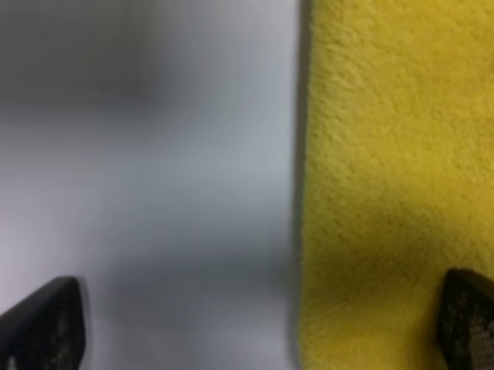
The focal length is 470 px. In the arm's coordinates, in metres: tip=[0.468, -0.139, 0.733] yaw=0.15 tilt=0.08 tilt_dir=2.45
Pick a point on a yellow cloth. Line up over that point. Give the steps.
Yellow cloth: at (398, 193)
Going straight down, the gripper lands at: (258, 302)
Error right in the picture ≈ 0.031 m
Error up in the picture ≈ 0.032 m
Picture right, in the arm's axes = (cos(yaw), sin(yaw)) = (cos(0.15), sin(0.15)) = (0.989, 0.149)
Picture up, in the arm's axes = (-sin(yaw), cos(yaw)) = (-0.149, 0.989)
Move = error right × picture right + error up × picture up = 0.031 × (0.989, 0.149) + 0.032 × (-0.149, 0.989) = (0.026, 0.036) m
Goal = tip + move = (0.468, -0.139) + (0.026, 0.036) = (0.494, -0.103) m
Length of the move = √(0.026² + 0.036²) = 0.044 m
Lined up before the move (within 0.02 m)? 0.044 ≥ 0.02, so no
